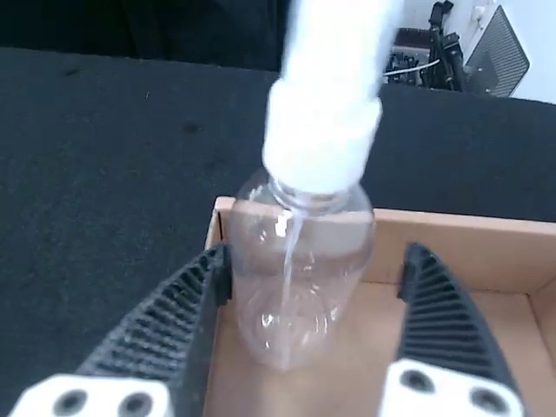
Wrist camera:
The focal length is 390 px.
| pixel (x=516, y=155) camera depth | 0.25m |
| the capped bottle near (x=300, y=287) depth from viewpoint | 0.13m |
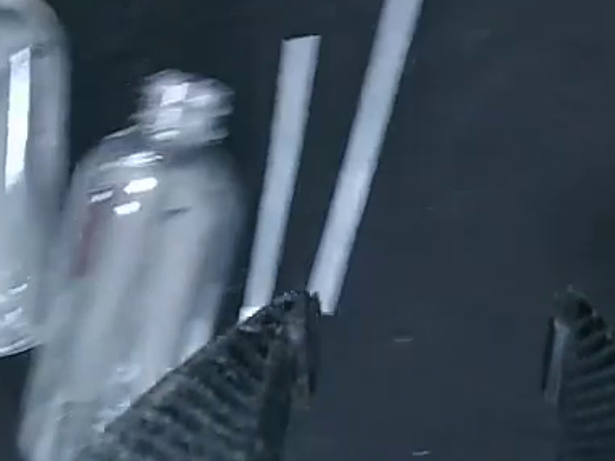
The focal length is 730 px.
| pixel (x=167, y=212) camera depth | 0.21m |
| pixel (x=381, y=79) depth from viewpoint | 0.20m |
